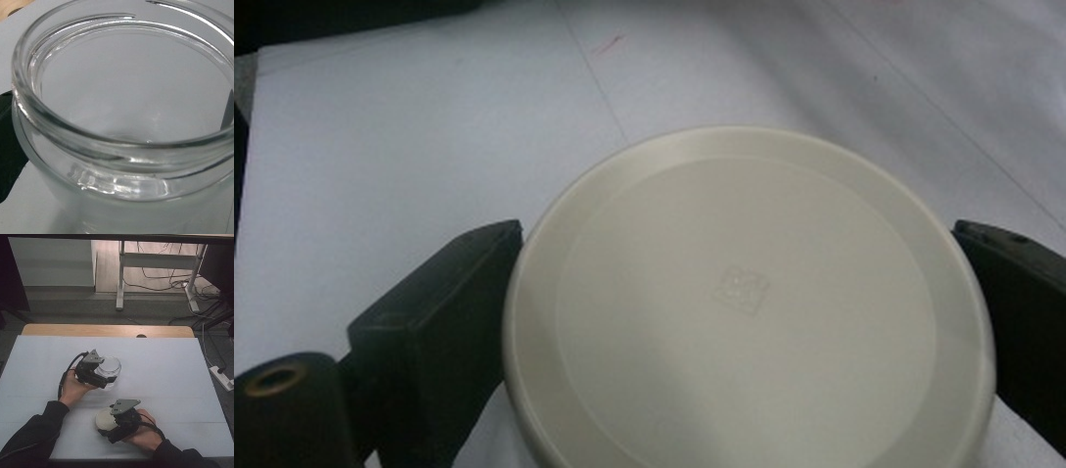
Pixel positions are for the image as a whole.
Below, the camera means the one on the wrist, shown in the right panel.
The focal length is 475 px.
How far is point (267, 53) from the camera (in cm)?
17.0
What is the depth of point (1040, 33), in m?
0.17
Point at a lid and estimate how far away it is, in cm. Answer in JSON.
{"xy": [742, 303], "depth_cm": 7.6}
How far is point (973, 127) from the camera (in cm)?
14.2
